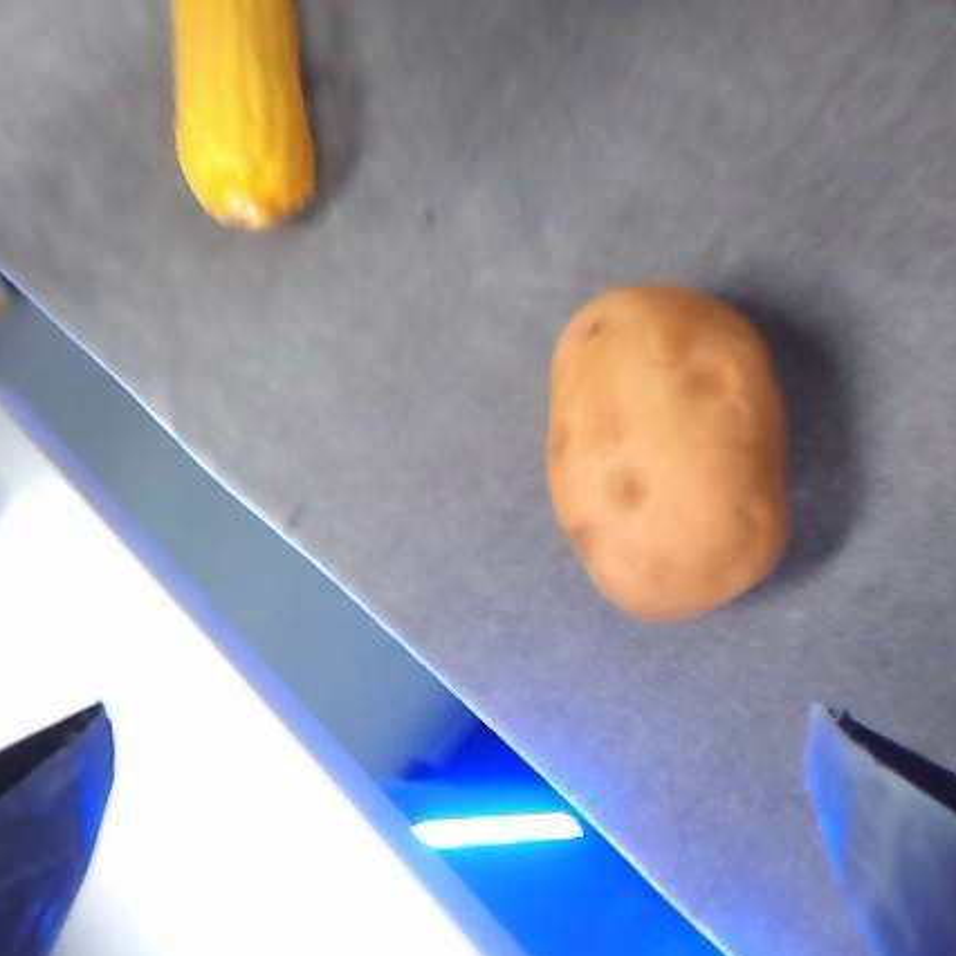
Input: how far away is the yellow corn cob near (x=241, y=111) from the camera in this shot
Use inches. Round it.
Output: 14
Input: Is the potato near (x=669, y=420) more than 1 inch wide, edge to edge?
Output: yes
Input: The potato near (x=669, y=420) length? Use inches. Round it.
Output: 3
